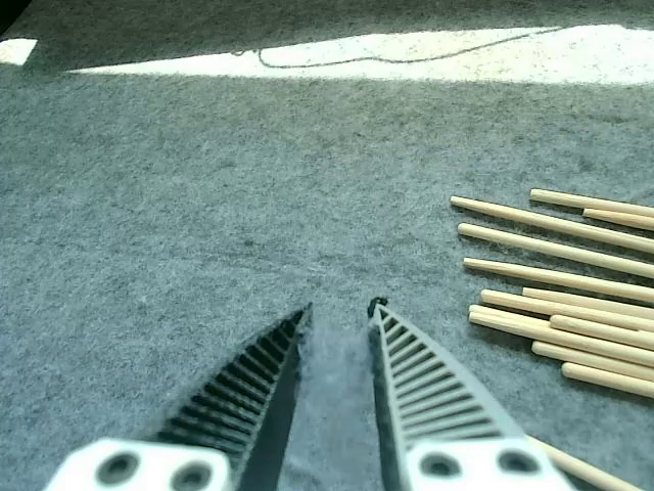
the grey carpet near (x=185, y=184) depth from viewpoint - 11 inches
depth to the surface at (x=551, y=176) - 9 inches
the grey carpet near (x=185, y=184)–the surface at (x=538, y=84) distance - 9 inches
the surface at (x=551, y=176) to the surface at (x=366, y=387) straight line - 6 inches
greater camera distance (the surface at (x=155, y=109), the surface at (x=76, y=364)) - The surface at (x=155, y=109)
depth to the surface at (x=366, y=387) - 7 inches
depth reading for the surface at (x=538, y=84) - 11 inches
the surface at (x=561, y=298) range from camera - 8 inches
